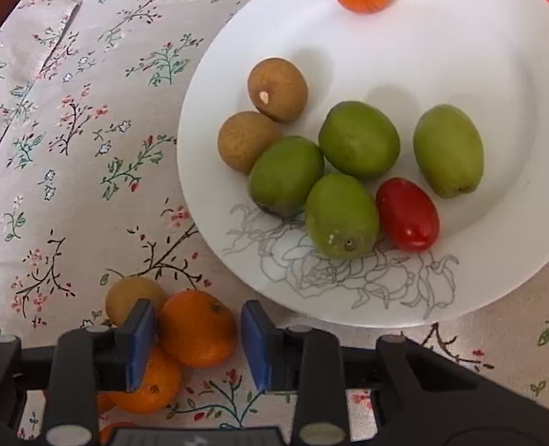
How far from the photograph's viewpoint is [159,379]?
0.15 meters

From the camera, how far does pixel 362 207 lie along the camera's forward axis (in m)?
0.15

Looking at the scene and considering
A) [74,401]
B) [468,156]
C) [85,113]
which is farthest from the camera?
[85,113]

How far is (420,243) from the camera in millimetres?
148

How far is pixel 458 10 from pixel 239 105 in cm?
12.6

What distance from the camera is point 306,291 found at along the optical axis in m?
0.16

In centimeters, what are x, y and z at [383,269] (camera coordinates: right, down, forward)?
(4.1, 1.7, 15.6)

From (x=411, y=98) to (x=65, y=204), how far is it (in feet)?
0.67

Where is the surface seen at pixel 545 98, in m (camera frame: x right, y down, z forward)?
(0.119, -0.051, 0.153)

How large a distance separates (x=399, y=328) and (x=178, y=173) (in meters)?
0.14

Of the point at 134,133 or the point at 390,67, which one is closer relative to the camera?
the point at 390,67

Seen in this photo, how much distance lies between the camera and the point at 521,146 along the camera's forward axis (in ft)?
0.51

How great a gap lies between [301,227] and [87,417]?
0.423 ft

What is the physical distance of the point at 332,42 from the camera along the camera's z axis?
21.1 centimetres

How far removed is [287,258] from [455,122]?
3.31 inches

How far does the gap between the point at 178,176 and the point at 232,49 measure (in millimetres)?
77

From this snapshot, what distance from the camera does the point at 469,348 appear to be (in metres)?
0.14

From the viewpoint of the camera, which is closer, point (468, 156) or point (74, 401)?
point (74, 401)

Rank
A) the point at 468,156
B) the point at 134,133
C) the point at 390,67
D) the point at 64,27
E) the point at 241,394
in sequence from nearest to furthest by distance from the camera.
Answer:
1. the point at 468,156
2. the point at 241,394
3. the point at 390,67
4. the point at 134,133
5. the point at 64,27

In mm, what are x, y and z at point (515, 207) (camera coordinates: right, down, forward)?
(93, -5, 145)

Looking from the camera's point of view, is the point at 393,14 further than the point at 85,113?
No

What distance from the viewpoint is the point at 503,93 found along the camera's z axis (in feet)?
0.55

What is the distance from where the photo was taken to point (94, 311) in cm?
20.4
